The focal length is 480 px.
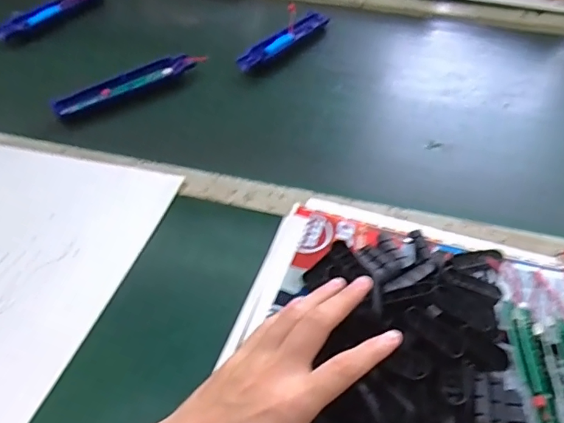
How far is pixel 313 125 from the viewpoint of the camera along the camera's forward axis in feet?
2.127

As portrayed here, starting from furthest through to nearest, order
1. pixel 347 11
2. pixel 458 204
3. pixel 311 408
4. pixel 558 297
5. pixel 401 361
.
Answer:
pixel 347 11, pixel 458 204, pixel 558 297, pixel 401 361, pixel 311 408

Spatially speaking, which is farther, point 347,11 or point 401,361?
point 347,11

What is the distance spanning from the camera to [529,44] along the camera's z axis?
2.311ft

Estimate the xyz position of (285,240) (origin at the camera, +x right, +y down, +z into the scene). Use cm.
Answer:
(0.5, 2.7, 43.8)

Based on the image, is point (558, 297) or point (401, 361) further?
point (558, 297)

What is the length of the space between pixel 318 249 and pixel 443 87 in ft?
1.049

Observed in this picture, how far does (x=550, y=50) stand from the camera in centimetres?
69.7

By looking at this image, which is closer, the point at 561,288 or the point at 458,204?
the point at 561,288

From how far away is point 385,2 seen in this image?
768 millimetres

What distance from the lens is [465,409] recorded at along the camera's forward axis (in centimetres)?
30.3

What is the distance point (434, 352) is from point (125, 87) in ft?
1.630

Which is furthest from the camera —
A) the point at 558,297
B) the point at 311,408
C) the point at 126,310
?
the point at 126,310

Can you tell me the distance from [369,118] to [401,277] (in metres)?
0.307

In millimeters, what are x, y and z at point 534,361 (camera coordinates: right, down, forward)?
(184, 110, 326)

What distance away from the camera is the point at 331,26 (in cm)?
72.9

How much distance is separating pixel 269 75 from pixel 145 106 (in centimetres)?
16.2

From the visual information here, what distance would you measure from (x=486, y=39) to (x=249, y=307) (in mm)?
579

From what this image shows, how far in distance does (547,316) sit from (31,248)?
445 mm

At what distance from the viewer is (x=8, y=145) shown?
0.583 m

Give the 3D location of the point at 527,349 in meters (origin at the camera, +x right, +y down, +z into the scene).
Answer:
(0.182, 0.102, 0.333)

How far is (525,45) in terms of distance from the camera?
2.314 feet

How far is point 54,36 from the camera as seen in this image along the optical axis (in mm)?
782
